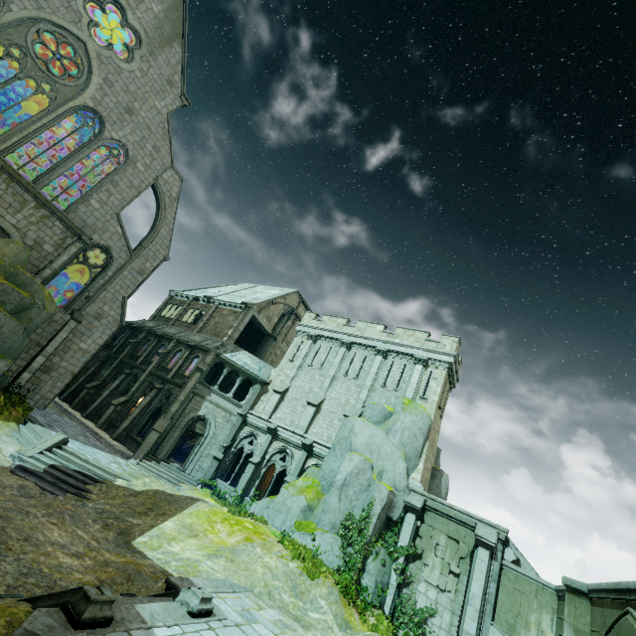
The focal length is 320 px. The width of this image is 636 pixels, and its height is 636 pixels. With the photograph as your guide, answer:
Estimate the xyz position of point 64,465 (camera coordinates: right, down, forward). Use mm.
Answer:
(-11465, 6664, 14359)

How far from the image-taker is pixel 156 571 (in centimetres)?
987

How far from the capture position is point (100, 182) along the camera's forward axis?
2281 centimetres

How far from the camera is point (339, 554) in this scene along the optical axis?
15.4 m

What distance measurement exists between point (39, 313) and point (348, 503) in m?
20.4

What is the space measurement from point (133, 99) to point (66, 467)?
81.8 feet

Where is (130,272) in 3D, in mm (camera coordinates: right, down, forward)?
(-14837, -3581, 25188)

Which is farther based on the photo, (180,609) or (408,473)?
(408,473)

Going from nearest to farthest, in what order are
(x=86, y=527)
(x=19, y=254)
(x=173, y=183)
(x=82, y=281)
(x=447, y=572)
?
(x=86, y=527)
(x=447, y=572)
(x=19, y=254)
(x=82, y=281)
(x=173, y=183)

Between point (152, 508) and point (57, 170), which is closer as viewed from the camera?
point (152, 508)

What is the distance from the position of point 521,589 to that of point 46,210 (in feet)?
109

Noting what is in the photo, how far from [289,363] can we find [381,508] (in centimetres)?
1408

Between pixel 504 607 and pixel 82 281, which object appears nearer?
pixel 504 607

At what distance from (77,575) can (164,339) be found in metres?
23.9

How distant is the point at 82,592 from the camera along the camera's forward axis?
18.4 feet

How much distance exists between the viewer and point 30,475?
12.8 m

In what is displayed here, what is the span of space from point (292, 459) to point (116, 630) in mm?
17006

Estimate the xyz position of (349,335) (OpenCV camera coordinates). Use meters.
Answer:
(2.65, 1.47, 26.92)

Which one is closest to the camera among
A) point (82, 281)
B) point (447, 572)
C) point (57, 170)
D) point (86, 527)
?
point (86, 527)

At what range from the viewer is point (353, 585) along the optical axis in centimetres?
1505

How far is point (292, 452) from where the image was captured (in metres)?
22.3

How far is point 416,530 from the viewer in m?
16.7

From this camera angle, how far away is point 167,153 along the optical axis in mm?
26297
